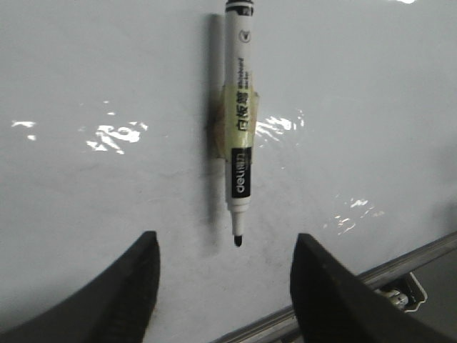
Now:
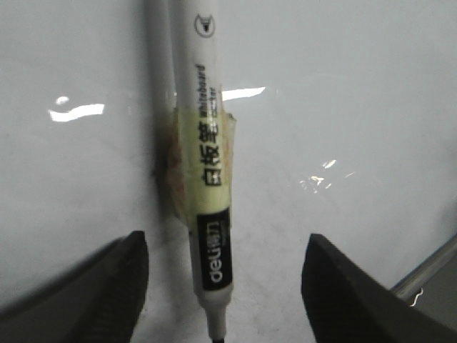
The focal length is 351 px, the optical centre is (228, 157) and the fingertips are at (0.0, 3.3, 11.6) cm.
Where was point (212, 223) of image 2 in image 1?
[240, 154]
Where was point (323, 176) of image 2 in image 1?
[322, 155]
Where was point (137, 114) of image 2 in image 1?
[199, 89]
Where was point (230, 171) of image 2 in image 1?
[253, 126]
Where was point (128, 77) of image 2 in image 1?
[196, 66]
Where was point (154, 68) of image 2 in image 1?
[212, 61]
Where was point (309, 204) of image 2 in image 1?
[310, 174]
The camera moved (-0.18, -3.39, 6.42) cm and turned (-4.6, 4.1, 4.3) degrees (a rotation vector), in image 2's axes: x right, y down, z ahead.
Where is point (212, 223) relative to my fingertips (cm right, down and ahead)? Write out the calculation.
Match in image 1: (240, 154)
Lens distortion: small
Without the rotation = (240, 154) rotated by (4.6, -4.1, -4.3) degrees = (214, 126)
Disparity in y = 126 - 223 = -97 px
Pixels from centre = 126 - 157 = -31 px
Depth = (focal length · move down - pixels from centre · move ahead) / disparity = (351 · (-3.39) - (-31) · 6.42) / (-97) = (-1189.89 - (-199.02)) / (-97) = -990.87 / (-97) = 10.2 cm
Right of the camera = (x - centre x) · depth / focal length = (212 - 228) · 10.2 / 351 = -0.5 cm
Down from the camera = (y - centre y) · depth / focal length = (223 - 157) · 10.2 / 351 = 1.9 cm
Offset = (right, down, depth) - fingertips = (-0.5, 1.9, 10.2) - (0.0, 3.3, 11.6) = (-0.5, -1.4, -1.4) cm
If I closed now, would that point be between the fingertips? maybe
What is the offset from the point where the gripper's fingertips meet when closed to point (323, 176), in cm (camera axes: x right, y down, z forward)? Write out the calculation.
Match in image 1: (322, 155)
Lens distortion: small
Without the rotation = (322, 155) rotated by (4.6, -4.1, -4.3) degrees = (294, 121)
Disparity in y = 121 - 176 = -55 px
Pixels from centre = 121 - 157 = -36 px
Depth = (focal length · move down - pixels from centre · move ahead) / disparity = (351 · (-3.39) - (-36) · 6.42) / (-55) = (-1189.89 - (-231.12)) / (-55) = -958.77 / (-55) = 17.4 cm
Right of the camera = (x - centre x) · depth / focal length = (323 - 228) · 17.4 / 351 = 4.7 cm
Down from the camera = (y - centre y) · depth / focal length = (176 - 157) · 17.4 / 351 = 0.9 cm
Offset = (right, down, depth) - fingertips = (4.7, 0.9, 17.4) - (0.0, 3.3, 11.6) = (4.7, -2.4, 5.8) cm
If I closed now, would that point be between the fingertips? no
